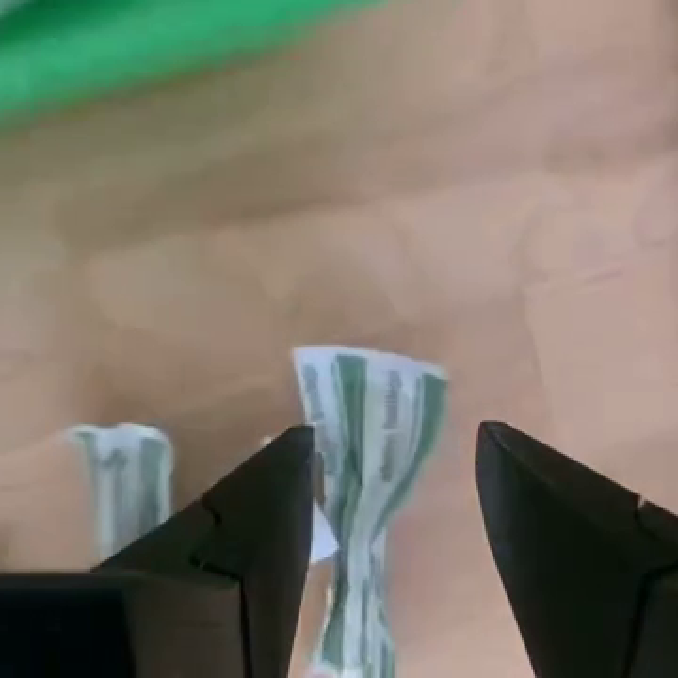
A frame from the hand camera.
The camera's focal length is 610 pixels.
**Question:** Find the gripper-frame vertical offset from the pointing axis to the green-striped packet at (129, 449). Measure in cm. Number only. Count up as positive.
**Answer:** -1.4

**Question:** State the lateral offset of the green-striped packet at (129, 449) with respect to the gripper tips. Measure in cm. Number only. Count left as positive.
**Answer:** +5.7

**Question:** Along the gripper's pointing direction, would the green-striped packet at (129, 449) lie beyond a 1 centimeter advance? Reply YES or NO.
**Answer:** YES

